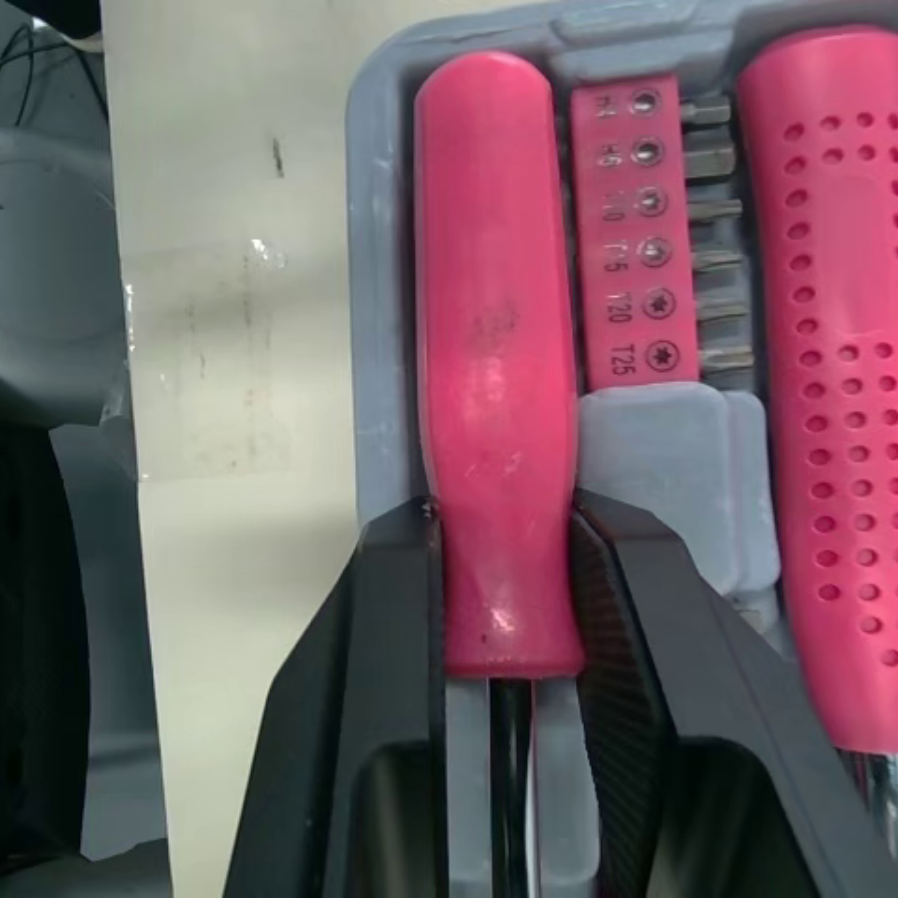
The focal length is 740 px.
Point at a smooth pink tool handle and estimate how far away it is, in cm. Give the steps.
Pixel: (494, 313)
Endpoints: (485, 53), (507, 675)
Span in pixels = √((507 - 485)² + (675 - 53)²) = 622 px
Physical span ≈ 8.5 cm
Depth = focal length × physical span / span in pixels = 740 × 8.5 / 622 = 10.1 cm
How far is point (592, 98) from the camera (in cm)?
11.2
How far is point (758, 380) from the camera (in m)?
0.111
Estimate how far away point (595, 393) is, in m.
0.107
